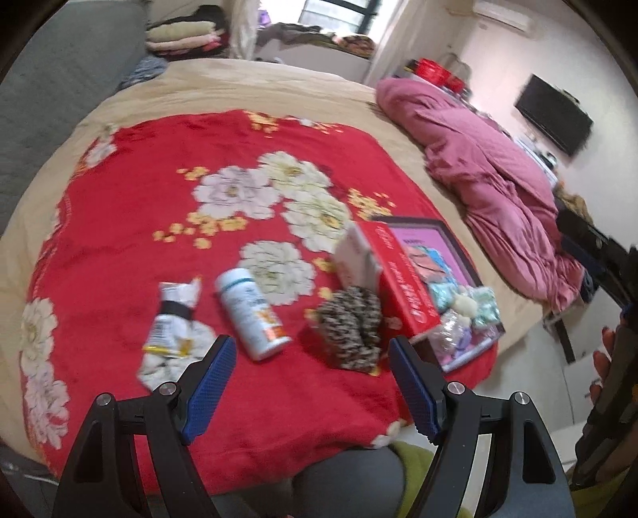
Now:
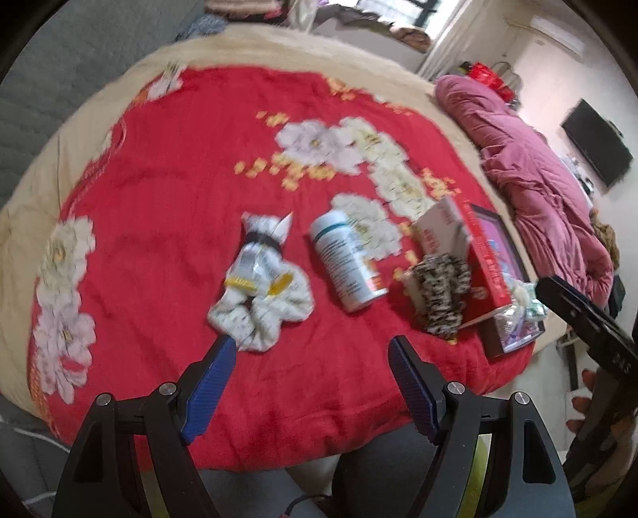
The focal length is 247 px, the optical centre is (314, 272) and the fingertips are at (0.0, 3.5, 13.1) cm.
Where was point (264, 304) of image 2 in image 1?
[176, 364]
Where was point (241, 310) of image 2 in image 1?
[162, 371]
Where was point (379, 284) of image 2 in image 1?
[280, 333]
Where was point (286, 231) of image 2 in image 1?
[194, 295]
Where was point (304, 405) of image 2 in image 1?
[221, 444]
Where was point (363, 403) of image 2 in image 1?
[272, 441]
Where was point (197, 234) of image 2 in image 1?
[126, 307]
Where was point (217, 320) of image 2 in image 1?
[144, 380]
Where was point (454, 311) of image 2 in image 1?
[367, 346]
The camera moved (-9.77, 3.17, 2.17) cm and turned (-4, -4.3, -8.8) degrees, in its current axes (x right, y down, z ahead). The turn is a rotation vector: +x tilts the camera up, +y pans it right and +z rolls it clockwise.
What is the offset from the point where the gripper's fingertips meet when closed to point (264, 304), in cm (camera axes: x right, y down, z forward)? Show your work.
Same point in image 1: (176, 364)
Lens distortion: too large to triangulate
Depth by eye ≈ 21.2 cm
Right of the camera = (x - centre x) * depth / focal length = (264 - 314) * 21.2 / 247 = -4.3 cm
Down from the camera = (y - centre y) * depth / focal length = (304 - 272) * 21.2 / 247 = 2.7 cm
Offset = (right, down, depth) - fingertips = (-4.3, 2.7, 21.2) - (0.0, 3.5, 13.1) = (-4.3, -0.8, 8.1) cm
Would closing now pinch that exact spot? no
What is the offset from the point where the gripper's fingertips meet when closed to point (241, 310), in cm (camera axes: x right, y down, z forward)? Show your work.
Same point in image 1: (162, 371)
Lens distortion: too large to triangulate
Depth by eye ≈ 20.5 cm
Right of the camera ≈ -6.4 cm
Down from the camera ≈ 3.3 cm
Offset = (right, down, depth) - fingertips = (-6.4, 3.3, 20.5) - (0.0, 3.5, 13.1) = (-6.4, -0.2, 7.4) cm
Would closing now pinch that exact spot? no
